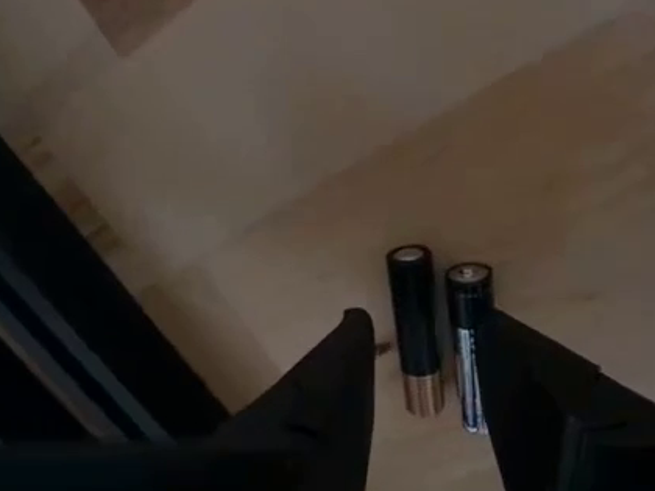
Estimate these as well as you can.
Which would the camera see as farther away: the spot at (588, 373) or the spot at (477, 290)? Use a full sentence.
Answer: Ranking the spot at (588, 373) and the spot at (477, 290) by depth, the farther comes out as the spot at (477, 290).
Which would the camera see as farther away: the spot at (629, 180) or the spot at (3, 31)? Use a full sentence.
Answer: Ranking the spot at (629, 180) and the spot at (3, 31) by depth, the farther comes out as the spot at (3, 31).
Which would the camera see as farther away: the spot at (552, 367) or the spot at (236, 105)? Use a full sentence.
Answer: Ranking the spot at (552, 367) and the spot at (236, 105) by depth, the farther comes out as the spot at (236, 105).
